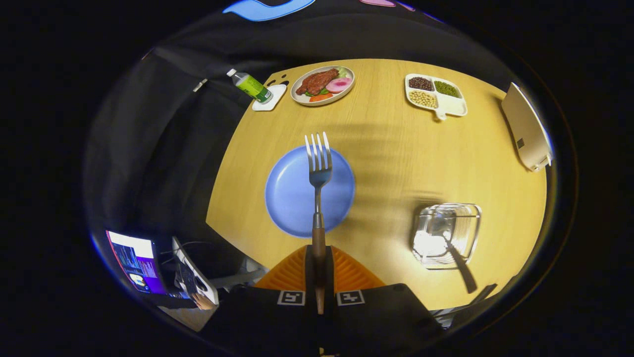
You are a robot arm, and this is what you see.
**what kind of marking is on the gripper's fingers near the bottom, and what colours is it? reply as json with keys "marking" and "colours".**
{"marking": "square tag-like markers", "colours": ["black", "white"]}

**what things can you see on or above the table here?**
there's a fork, a blue plate, a plate of food, a bottle, a divided white dish, a clear container with a utensil in it and a pale upright object on the right.

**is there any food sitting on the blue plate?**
no, the blue plate has no food on it.

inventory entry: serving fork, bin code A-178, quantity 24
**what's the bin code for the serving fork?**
the bin code is A-178.

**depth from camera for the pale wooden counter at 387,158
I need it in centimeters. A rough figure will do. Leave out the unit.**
29

